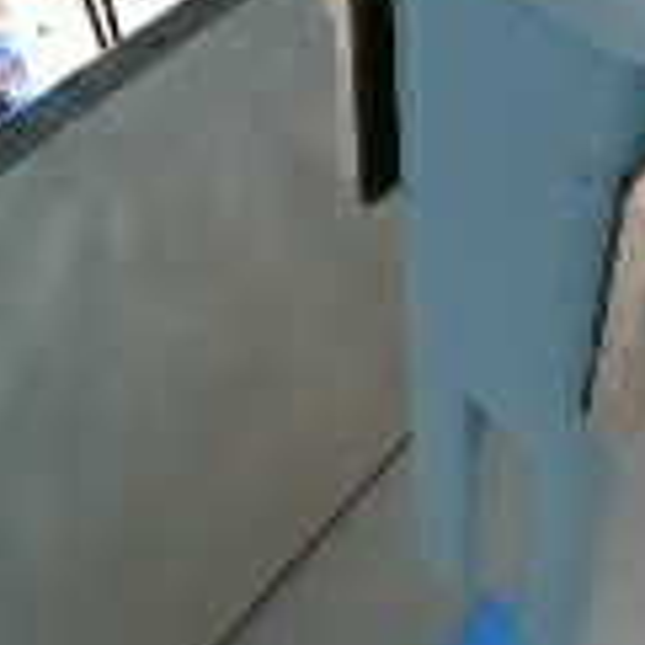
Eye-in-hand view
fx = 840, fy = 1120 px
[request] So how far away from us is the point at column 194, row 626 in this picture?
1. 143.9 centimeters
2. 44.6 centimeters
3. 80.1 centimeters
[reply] 2
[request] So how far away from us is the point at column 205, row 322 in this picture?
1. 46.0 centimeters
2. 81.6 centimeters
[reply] 1
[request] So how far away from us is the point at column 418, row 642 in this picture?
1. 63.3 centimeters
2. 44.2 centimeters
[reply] 2
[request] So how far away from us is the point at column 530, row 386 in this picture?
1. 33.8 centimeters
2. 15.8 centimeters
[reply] 2
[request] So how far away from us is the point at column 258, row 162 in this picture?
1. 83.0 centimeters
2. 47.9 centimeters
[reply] 2
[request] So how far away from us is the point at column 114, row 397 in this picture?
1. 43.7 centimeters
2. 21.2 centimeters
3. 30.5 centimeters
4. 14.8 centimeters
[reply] 1
